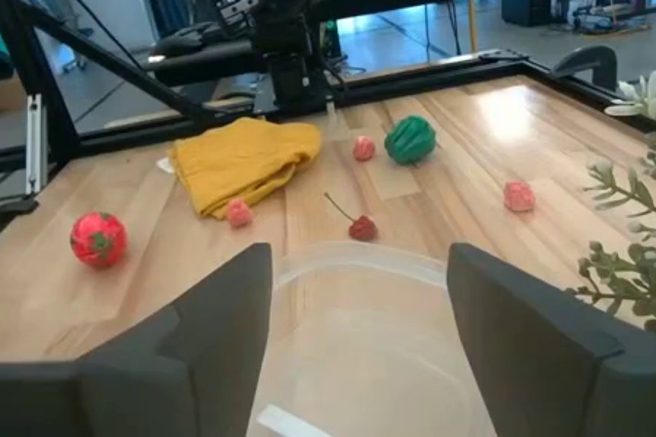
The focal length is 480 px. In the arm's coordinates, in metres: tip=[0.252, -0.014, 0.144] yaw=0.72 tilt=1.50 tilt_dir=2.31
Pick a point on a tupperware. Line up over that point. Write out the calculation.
Tupperware: pixel (355, 269)
Spot straight below the gripper: below the image
Error right in the image ≈ -0.015 m
Error up in the image ≈ 0.213 m
Image right, in the arm's axes = (cos(yaw), sin(yaw)) = (cos(0.72), sin(0.72)) = (0.752, 0.659)
Image up, in the arm's axes = (-sin(yaw), cos(yaw)) = (-0.659, 0.752)
Move = error right × image right + error up × image up = -0.015 × (0.752, 0.659) + 0.213 × (-0.659, 0.752) = (-0.152, 0.150) m
New position = tip + move = (0.252, -0.014) + (-0.152, 0.150) = (0.100, 0.136) m
Length of the move = √((-0.152)² + 0.150²) = 0.214 m
Lined up to begin with (within 0.02 m)? 0.214 ≥ 0.02, so no
